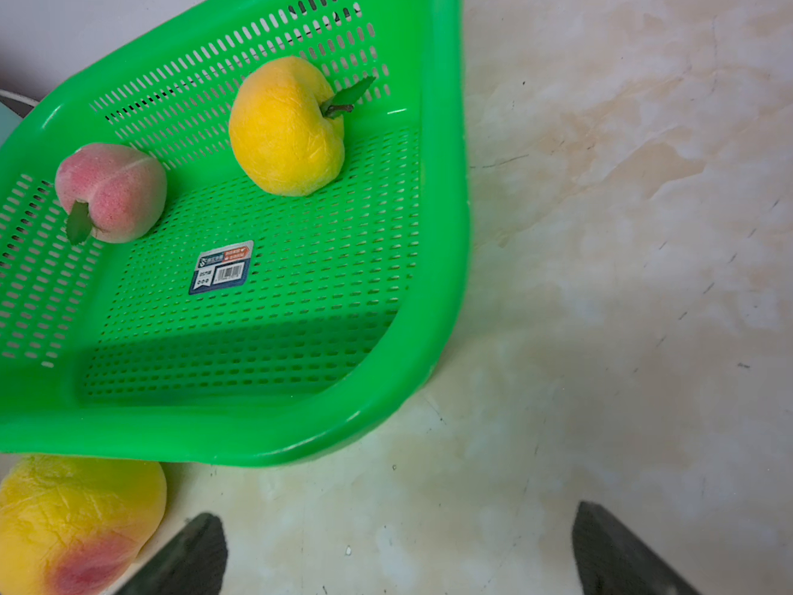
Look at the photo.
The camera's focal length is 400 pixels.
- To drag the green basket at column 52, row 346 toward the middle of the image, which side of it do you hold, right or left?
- right
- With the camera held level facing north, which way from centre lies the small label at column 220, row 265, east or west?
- west
